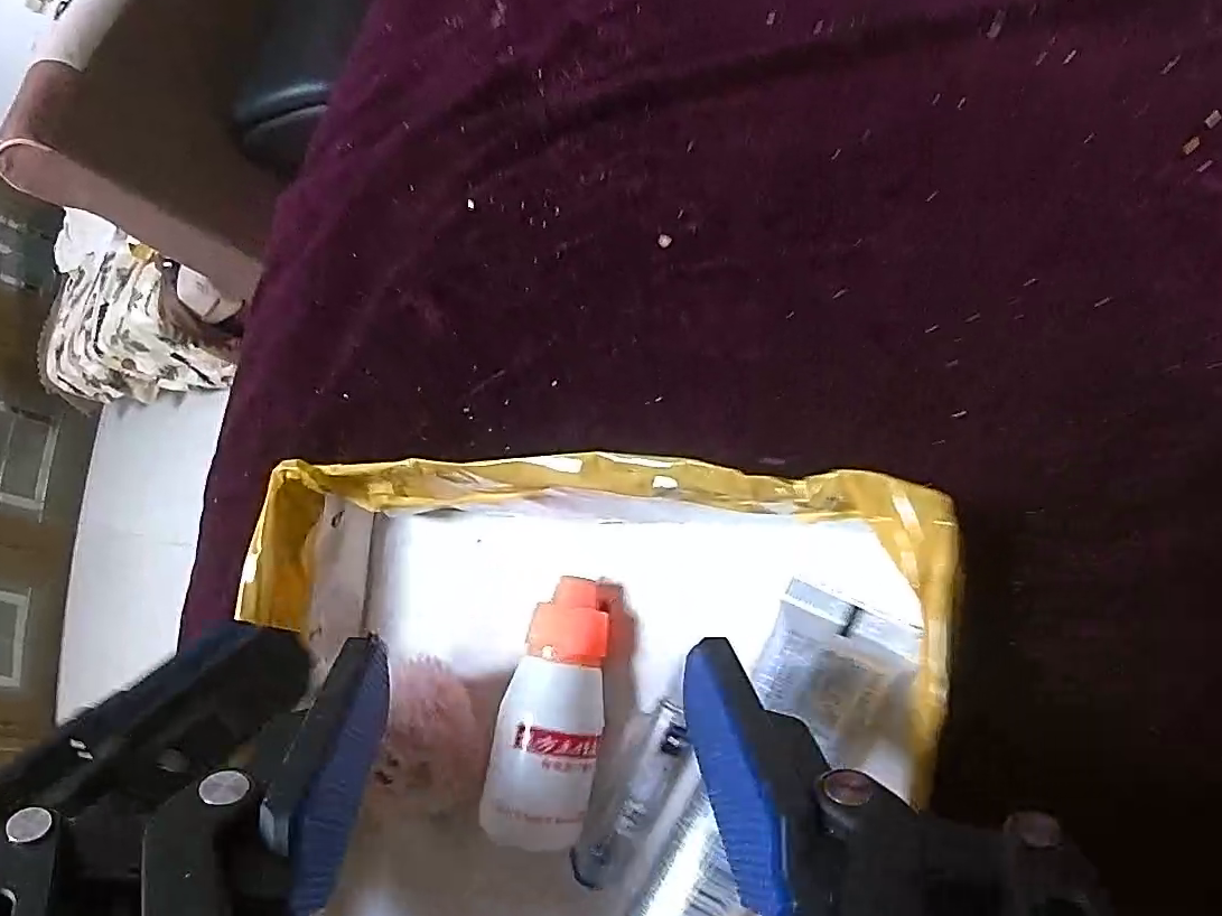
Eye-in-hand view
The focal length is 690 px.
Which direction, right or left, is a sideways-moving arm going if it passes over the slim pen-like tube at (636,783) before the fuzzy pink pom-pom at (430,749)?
left

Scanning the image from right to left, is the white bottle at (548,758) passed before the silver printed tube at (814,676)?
no

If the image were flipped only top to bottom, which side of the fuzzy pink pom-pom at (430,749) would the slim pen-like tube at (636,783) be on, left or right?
right

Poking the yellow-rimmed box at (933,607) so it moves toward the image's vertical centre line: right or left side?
right

